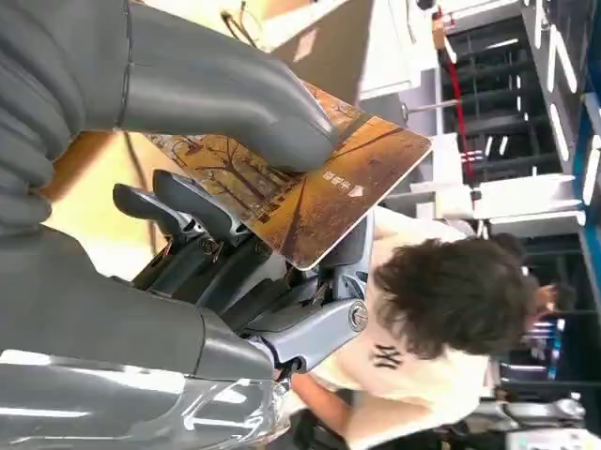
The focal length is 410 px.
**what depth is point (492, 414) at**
1862 millimeters

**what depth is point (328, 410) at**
1030 millimeters

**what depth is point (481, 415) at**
1884 millimeters

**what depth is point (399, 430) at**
910 millimeters

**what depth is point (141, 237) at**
464 millimeters

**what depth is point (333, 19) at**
553 millimeters

